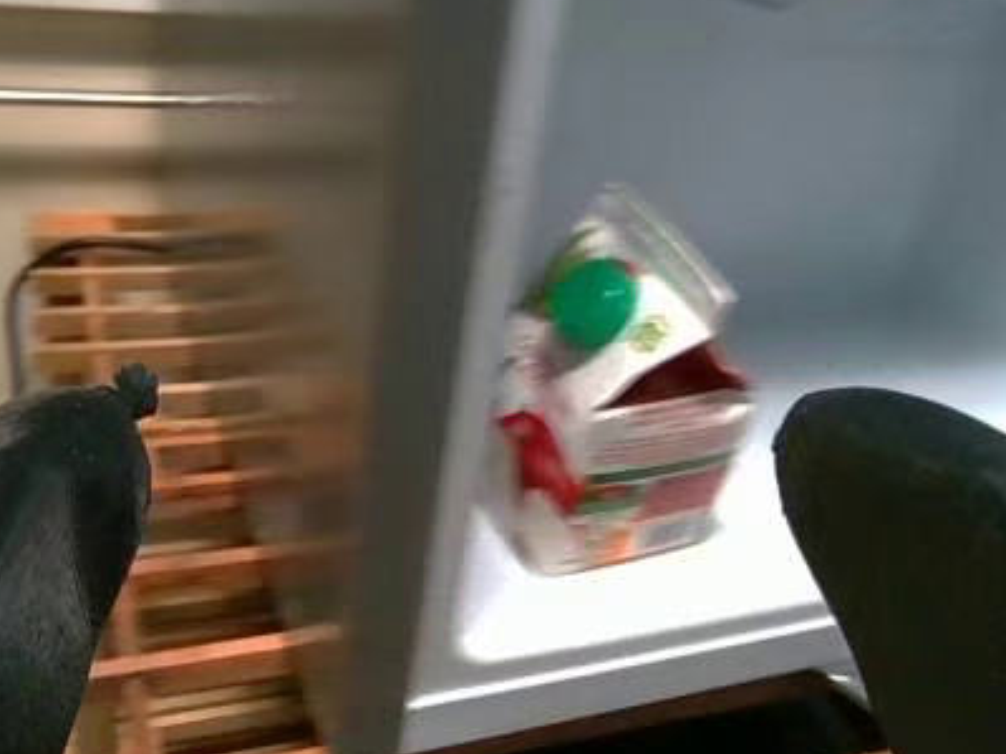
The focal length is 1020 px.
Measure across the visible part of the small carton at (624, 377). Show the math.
Real span ≈ 12.9 cm
Edges: (624, 190), (624, 561)
Span in the image = 561 − 190 = 371 px
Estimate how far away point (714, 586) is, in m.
0.360
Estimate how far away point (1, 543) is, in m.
0.069
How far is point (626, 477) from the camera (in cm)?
33.2
